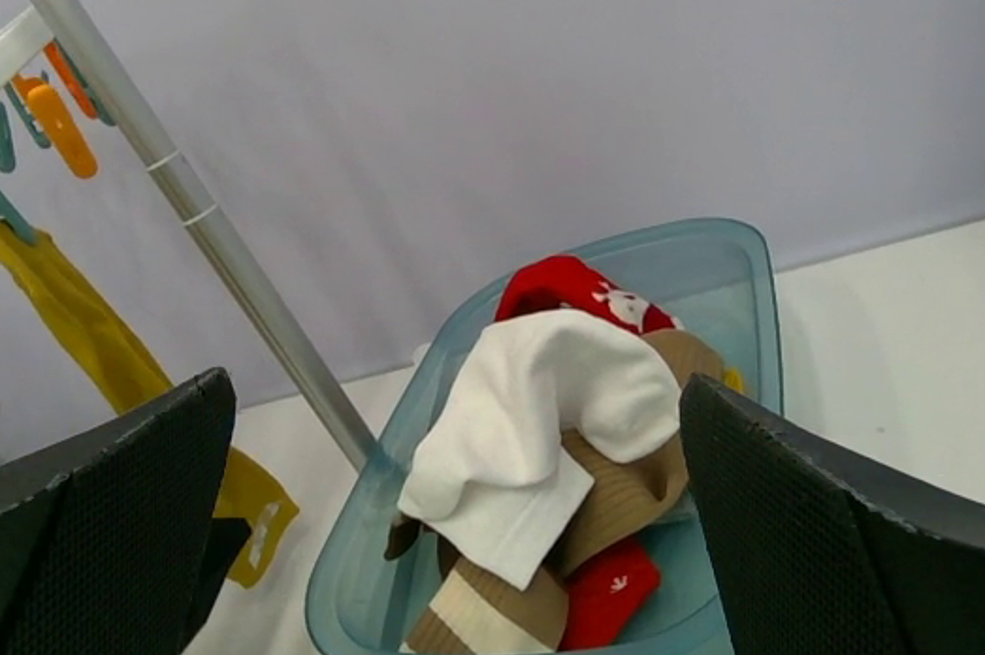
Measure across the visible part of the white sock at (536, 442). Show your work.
Real size ≈ 13.2 cm
Edges: (460, 550), (618, 327)
Size in the image = √((618 − 460)² + (550 − 327)²) = 273 px
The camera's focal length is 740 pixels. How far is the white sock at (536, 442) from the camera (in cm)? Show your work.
Distance = focal length × real size ÷ size in the image = 740 × 13.2 ÷ 273 = 35.8 cm
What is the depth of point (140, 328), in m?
0.742
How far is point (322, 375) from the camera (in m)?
0.465
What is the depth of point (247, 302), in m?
0.434
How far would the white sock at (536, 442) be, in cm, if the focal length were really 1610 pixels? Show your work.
Distance = focal length × real size ÷ size in the image = 1610 × 13.2 ÷ 273 = 77.8 cm
